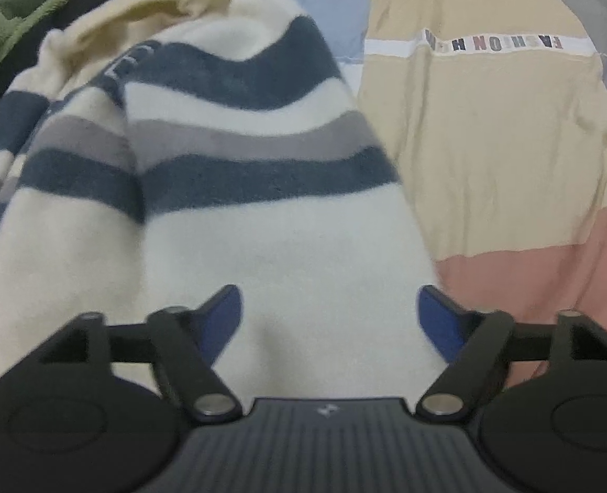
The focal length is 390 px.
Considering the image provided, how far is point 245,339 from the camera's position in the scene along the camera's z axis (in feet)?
0.62

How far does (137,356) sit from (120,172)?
17.6cm

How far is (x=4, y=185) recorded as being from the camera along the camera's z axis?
299 millimetres

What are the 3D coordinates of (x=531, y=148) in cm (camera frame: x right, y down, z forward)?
(15.1, -6.2, 22.2)

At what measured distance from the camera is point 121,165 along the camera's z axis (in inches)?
9.01

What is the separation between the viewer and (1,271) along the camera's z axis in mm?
172

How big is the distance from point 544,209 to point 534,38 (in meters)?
0.20

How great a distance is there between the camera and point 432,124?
0.824ft

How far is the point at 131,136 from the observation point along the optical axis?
0.727ft

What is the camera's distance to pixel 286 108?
0.26 m

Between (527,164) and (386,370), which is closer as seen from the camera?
(386,370)

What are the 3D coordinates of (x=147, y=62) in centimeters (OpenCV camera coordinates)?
(-12.0, -13.5, 25.4)

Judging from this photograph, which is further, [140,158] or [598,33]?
[598,33]

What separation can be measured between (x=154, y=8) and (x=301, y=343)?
0.37 metres

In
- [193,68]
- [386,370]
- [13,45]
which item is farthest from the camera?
[13,45]

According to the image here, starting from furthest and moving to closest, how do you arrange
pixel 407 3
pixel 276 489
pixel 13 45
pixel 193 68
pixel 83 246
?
pixel 13 45, pixel 407 3, pixel 193 68, pixel 83 246, pixel 276 489

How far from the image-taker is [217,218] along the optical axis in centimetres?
20.8

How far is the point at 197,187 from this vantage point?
0.691ft

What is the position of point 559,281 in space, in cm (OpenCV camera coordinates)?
(13.5, 2.2, 17.5)

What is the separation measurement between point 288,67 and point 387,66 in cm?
9.0

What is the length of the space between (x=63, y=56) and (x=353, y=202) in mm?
407

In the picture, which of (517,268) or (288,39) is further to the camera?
(288,39)

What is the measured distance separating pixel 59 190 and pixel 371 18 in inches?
12.70
